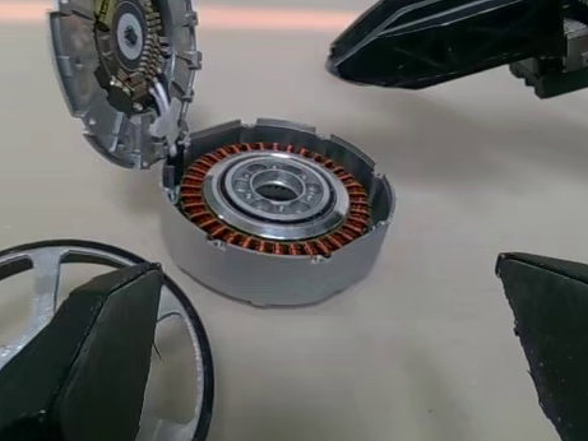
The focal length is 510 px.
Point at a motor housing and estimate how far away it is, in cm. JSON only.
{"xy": [273, 273], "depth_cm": 16.8}
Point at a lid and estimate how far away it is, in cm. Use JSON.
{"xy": [120, 29], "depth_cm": 15.7}
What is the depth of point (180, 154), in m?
0.195
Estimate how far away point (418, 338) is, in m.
0.180
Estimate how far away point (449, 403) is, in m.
0.161
